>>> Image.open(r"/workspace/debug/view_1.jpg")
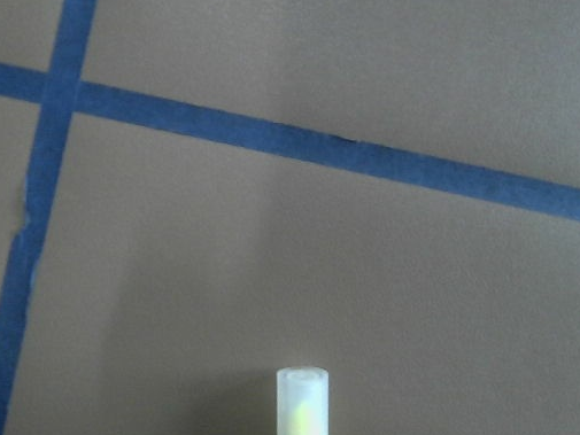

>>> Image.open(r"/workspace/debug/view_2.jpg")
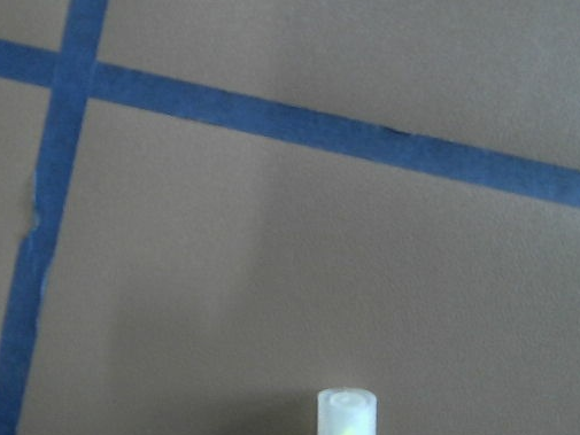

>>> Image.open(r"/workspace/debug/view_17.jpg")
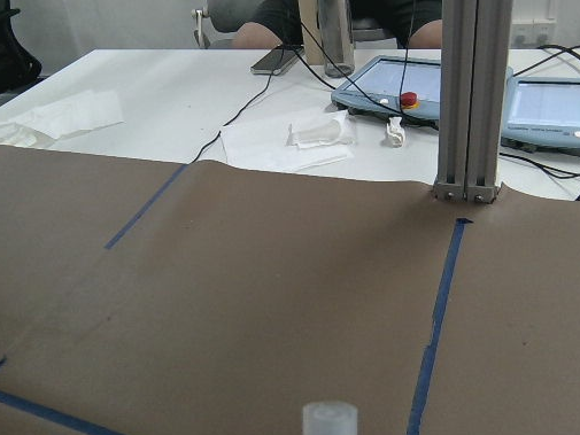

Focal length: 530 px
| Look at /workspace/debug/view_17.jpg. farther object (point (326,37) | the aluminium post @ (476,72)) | point (326,37) |
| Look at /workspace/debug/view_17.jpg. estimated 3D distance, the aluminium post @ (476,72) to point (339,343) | 29.3 cm |
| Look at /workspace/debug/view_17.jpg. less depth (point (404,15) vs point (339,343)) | point (339,343) |
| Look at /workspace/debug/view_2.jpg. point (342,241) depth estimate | 15.0 cm |
